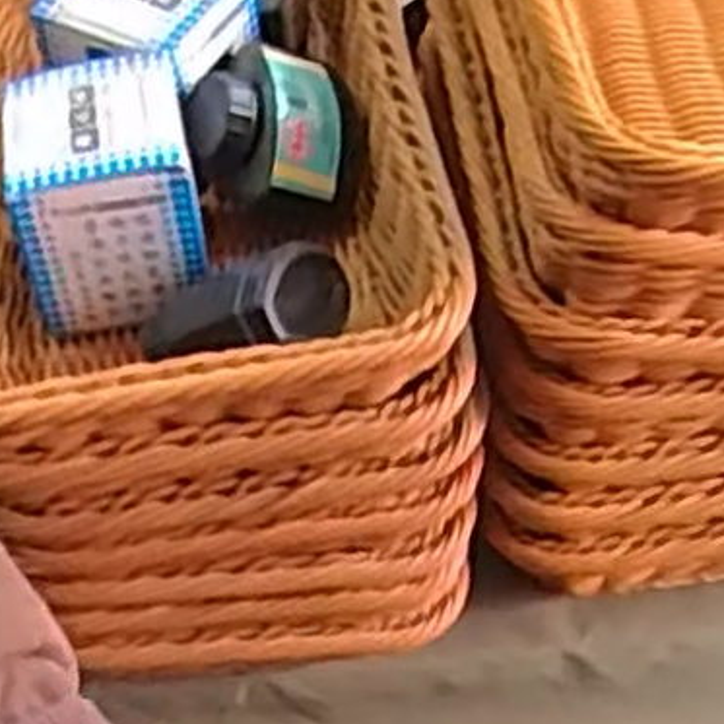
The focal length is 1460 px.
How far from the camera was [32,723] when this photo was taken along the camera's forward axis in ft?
1.00

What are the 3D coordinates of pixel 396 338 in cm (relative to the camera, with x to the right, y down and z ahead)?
(1.1, -0.7, 44.1)

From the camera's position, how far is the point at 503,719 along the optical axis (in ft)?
2.13

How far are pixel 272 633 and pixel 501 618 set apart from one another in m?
0.12

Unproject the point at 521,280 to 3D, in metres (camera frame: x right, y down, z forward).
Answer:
(0.054, -0.027, 0.487)

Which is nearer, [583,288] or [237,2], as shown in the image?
[583,288]

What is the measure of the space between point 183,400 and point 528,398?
5.13 inches

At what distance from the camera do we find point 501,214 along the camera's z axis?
1.654 ft

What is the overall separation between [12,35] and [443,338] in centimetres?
27.9

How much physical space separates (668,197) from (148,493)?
0.643 ft

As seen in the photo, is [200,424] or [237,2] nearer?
[200,424]

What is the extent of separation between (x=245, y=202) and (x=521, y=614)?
0.22 metres

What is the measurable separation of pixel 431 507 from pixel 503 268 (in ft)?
0.30

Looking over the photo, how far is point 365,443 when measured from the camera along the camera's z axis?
0.47 meters

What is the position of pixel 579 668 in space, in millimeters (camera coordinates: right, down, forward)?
(97, 137, 639)

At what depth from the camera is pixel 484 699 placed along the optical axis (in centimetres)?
64.4

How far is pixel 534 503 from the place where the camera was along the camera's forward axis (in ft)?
1.83

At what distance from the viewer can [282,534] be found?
20.11 inches

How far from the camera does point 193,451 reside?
0.47 metres

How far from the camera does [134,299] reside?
1.650 ft
